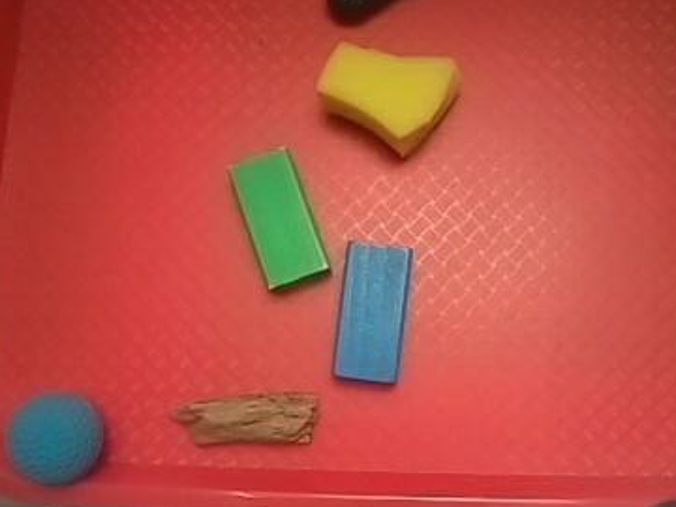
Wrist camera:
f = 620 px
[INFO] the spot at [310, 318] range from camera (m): 0.292
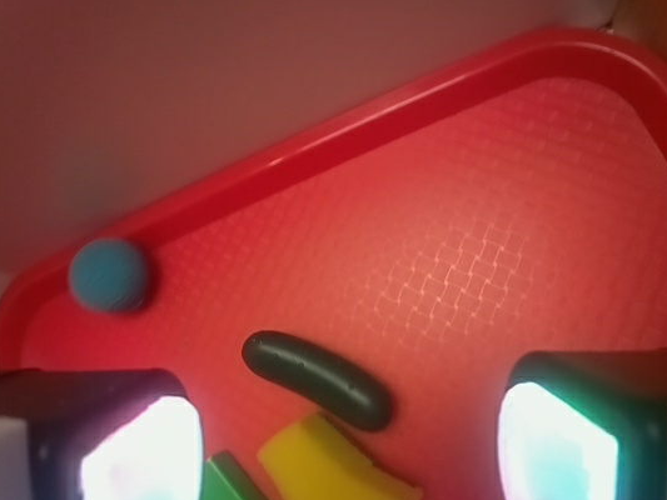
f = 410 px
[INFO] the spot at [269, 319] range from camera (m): 0.212
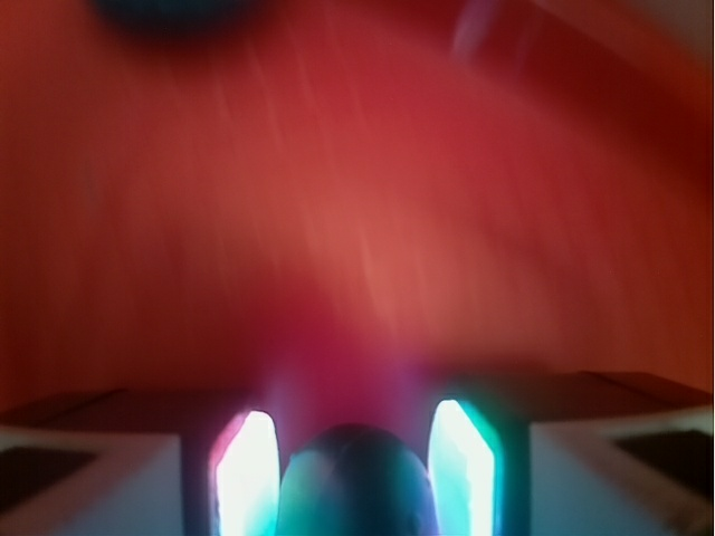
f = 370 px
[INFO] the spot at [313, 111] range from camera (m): 0.072
